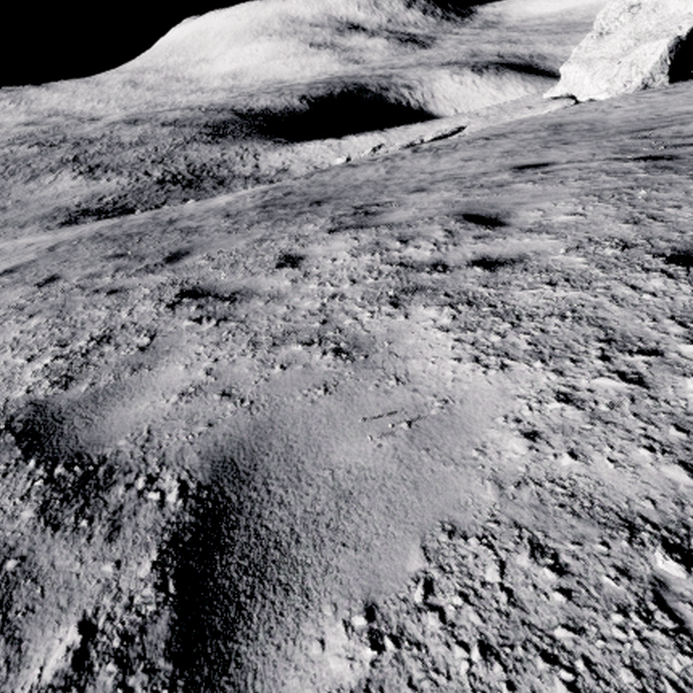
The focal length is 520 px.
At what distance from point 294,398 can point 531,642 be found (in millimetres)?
1586

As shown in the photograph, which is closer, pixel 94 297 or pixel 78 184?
pixel 94 297

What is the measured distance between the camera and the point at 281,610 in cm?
159

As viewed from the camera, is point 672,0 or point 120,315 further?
point 672,0

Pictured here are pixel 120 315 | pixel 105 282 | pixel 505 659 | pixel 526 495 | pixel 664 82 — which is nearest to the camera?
pixel 505 659

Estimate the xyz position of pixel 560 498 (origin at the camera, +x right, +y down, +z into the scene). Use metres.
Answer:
(0.69, 0.48, 1.71)

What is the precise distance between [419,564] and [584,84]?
87.8 feet

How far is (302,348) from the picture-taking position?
10.6ft

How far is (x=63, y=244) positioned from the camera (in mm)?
12396

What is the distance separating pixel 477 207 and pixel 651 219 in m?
2.05

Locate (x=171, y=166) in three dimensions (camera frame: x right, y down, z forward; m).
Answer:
(-22.67, -23.61, 65.57)

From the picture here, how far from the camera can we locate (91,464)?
2511 mm

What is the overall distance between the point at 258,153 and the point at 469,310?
69617mm

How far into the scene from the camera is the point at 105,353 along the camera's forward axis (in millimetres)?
3891

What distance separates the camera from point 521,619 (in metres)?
1.40

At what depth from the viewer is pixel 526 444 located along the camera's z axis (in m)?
1.97

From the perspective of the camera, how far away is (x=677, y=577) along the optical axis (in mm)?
1397

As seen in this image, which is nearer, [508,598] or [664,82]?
[508,598]

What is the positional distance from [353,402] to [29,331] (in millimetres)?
3869

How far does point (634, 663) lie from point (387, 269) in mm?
3312

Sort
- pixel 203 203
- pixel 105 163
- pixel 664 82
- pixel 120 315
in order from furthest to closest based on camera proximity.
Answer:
1. pixel 105 163
2. pixel 664 82
3. pixel 203 203
4. pixel 120 315

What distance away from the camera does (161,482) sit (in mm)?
2264

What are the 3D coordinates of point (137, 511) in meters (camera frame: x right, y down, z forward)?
(-0.81, 0.63, 2.13)
